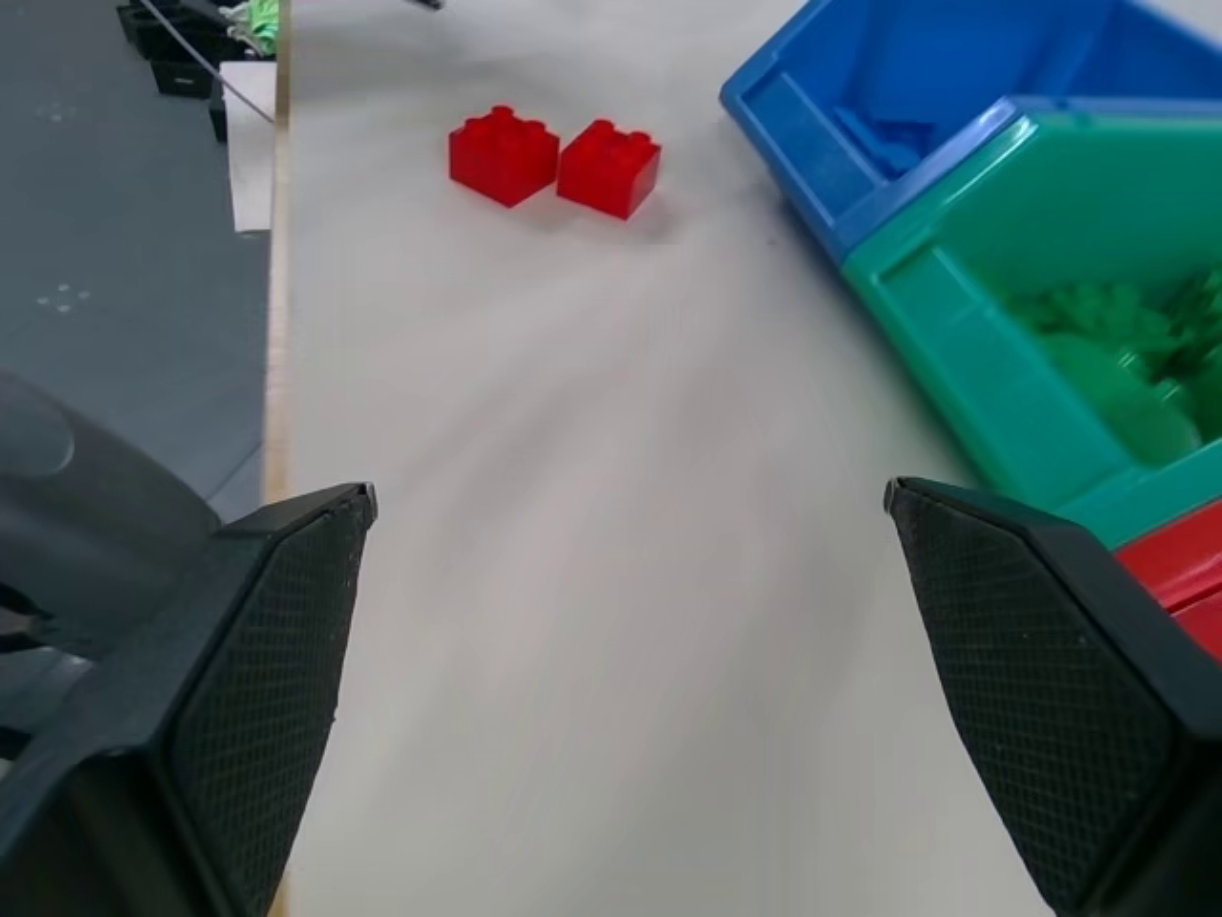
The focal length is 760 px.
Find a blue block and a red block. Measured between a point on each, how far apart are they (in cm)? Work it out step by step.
Blue block: pixel (867, 96), depth ≈ 32.7 cm
Red block: pixel (503, 153), depth ≈ 28.1 cm
Offset across the image ≈ 16.0 cm
Depth offset = 32.7 − 28.1 = 4.6 cm
Straight-line distance = √(offset across the image² + depth offset²) = √(16.0² + 4.6²) = 16.6 cm
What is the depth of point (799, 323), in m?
0.283
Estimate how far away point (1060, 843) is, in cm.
6.7
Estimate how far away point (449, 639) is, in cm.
18.5
